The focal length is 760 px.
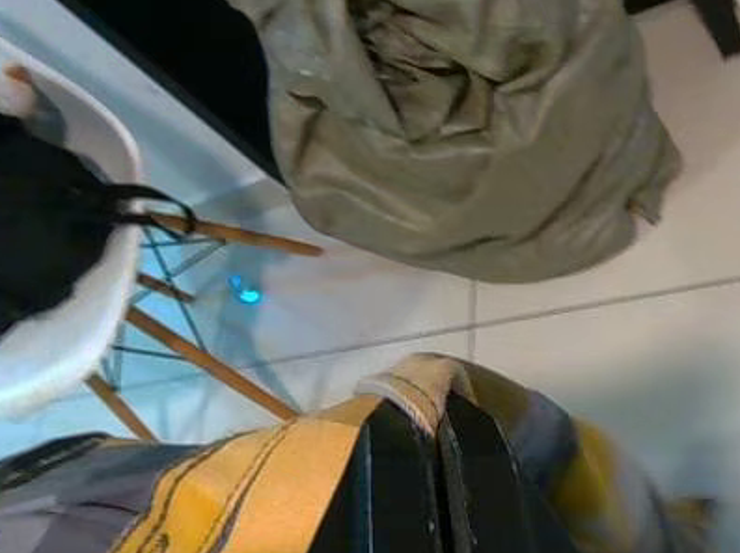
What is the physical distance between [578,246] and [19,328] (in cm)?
79.2

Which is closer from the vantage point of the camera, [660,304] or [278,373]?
[660,304]

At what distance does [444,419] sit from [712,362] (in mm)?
900

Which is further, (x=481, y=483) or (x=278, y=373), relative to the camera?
(x=278, y=373)

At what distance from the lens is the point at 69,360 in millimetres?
950

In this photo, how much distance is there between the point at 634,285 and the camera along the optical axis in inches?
39.01

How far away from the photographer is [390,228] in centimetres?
102.9

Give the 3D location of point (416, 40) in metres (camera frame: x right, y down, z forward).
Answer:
(0.052, -0.265, 0.854)

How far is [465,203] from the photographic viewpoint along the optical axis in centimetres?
92.9

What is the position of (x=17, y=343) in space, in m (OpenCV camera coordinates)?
(-0.501, 0.095, 1.054)

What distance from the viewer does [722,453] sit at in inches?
33.67

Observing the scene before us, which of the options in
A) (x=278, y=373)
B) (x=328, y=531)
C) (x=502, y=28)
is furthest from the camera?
(x=278, y=373)

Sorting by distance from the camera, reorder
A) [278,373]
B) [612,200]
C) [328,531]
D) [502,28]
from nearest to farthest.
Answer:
[328,531] → [502,28] → [612,200] → [278,373]

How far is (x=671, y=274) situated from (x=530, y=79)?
0.334 metres

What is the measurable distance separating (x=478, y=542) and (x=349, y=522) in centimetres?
1.4

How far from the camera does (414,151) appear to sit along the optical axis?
90.6cm

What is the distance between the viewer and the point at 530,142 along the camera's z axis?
2.756 ft

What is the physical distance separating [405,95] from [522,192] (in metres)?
0.179

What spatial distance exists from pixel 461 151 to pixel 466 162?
15 mm

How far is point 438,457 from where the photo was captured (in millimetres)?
88

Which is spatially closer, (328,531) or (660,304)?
(328,531)

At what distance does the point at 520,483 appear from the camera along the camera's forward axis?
84 millimetres

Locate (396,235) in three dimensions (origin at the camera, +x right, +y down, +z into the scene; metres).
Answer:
(0.035, -0.056, 1.029)
